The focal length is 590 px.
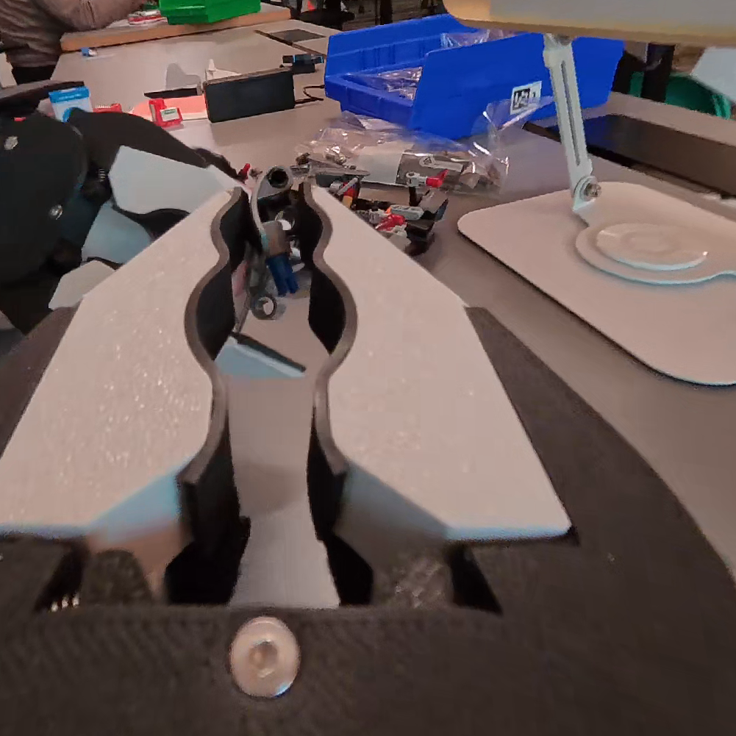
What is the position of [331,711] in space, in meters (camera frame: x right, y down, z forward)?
(-0.004, 0.025, 0.053)

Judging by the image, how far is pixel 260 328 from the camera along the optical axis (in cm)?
37.1

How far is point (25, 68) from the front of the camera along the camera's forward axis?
5.783 feet

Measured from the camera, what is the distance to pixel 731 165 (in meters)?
0.546

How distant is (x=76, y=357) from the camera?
8.0 centimetres

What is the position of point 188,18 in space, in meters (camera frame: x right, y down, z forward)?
(-0.562, -1.105, 1.603)

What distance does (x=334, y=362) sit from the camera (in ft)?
0.304

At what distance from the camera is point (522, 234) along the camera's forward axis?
1.484 ft

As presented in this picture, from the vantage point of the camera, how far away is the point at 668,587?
70mm

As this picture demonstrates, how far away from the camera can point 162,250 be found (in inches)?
3.91

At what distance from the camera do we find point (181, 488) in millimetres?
70
